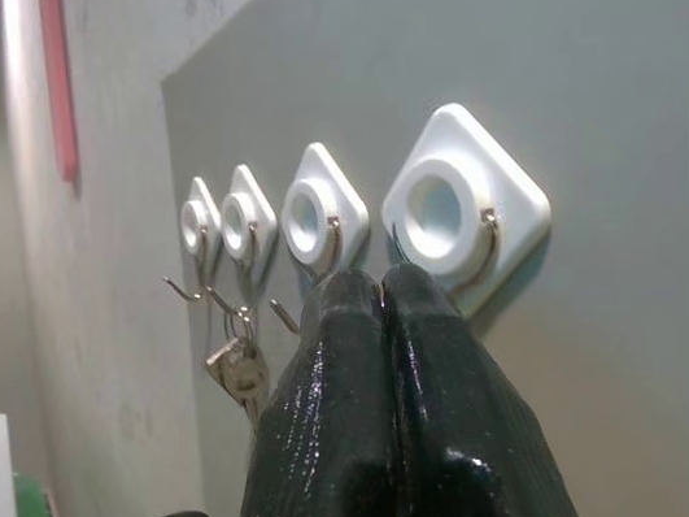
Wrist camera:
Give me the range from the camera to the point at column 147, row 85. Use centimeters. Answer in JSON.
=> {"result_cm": 37}
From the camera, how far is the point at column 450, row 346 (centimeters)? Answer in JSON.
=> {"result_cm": 7}
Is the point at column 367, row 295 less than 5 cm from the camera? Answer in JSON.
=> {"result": false}
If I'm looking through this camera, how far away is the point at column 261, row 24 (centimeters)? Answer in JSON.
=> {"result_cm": 22}
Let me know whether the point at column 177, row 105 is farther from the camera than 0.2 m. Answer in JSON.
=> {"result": true}
